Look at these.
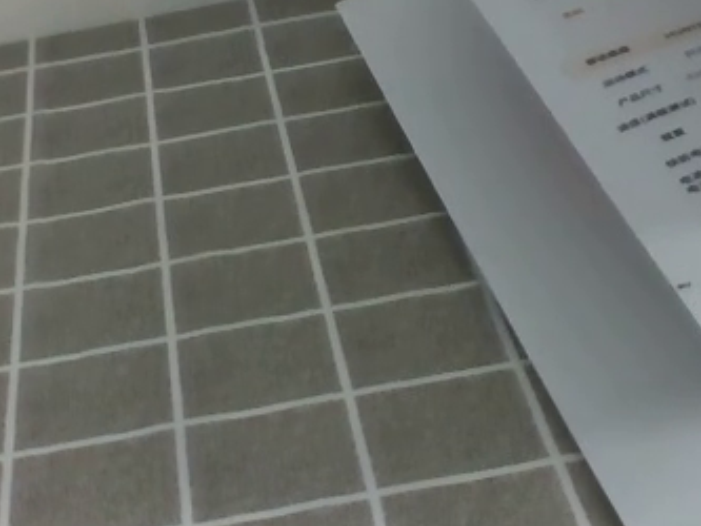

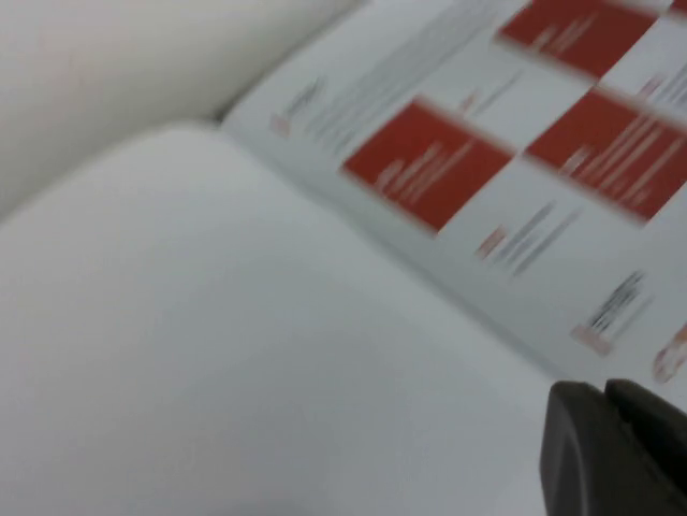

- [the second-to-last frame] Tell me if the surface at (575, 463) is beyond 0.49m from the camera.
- no
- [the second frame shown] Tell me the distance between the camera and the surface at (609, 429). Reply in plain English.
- Around 0.091m.
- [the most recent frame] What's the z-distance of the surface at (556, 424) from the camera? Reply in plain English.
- 0.107m or so.
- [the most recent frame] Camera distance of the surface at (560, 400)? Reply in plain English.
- Around 0.105m.
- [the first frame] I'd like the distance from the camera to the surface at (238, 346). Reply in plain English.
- 0.361m or so.
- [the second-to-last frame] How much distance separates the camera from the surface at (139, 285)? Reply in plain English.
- Roughly 0.390m from the viewpoint.
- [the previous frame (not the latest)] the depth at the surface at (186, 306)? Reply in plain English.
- The surface at (186, 306) sits about 0.379m away.
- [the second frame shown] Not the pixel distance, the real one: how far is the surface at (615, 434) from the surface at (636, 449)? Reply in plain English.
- My estimate is 0.004m.
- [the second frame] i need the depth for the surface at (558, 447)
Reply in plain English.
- That's 0.104m.
